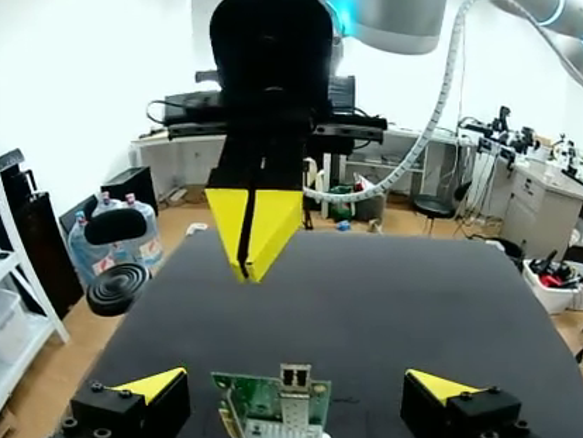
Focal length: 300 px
From the camera, how far is the end card at (x=279, y=416) in centimeters?
Answer:
14.6 cm
From the camera, how far is pixel (x=465, y=268) in centimeters?
Answer:
47.2 cm
From the camera, how far is pixel (x=472, y=200) in centimeters?
Answer:
240.1 cm
From the camera, how far is pixel (x=390, y=248) in centimeters?
Answer:
53.5 cm
From the camera, how far is pixel (x=116, y=296) in centimeters?
Answer:
99.0 cm
From the camera, how far is pixel (x=341, y=96) in centimeters?
Answer:
245.9 cm
Report the depth value at pixel (x=47, y=255). I need it in centimeters.
Answer:
126.5 cm
